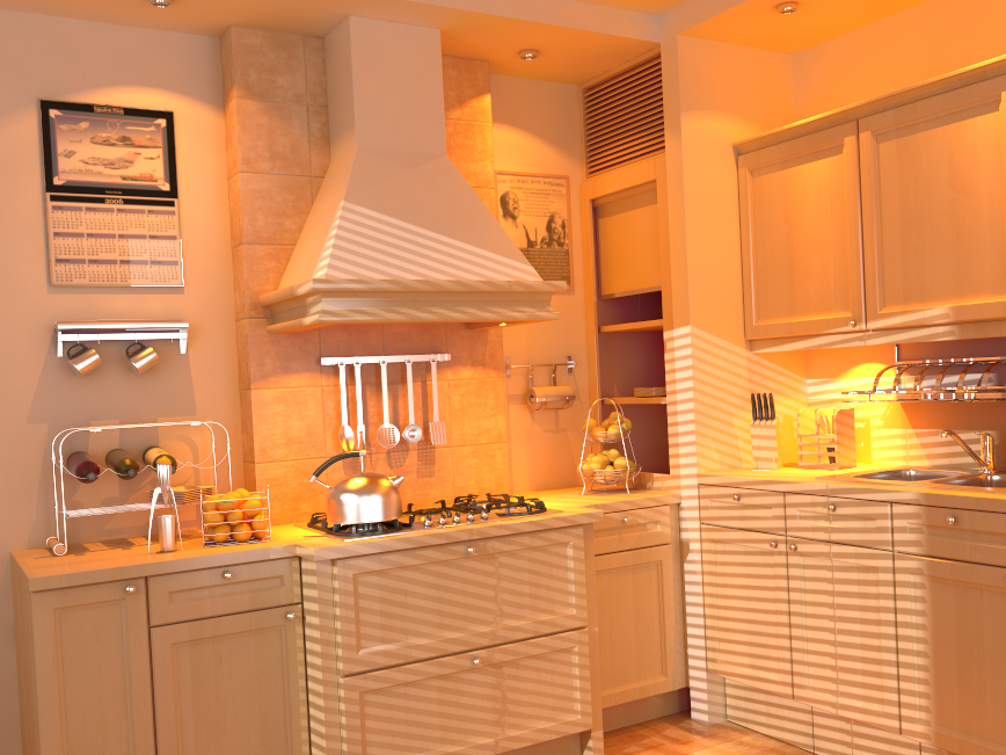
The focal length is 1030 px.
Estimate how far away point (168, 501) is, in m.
3.054
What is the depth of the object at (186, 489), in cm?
339.5
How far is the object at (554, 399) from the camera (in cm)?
426.4
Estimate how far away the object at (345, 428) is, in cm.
365.8
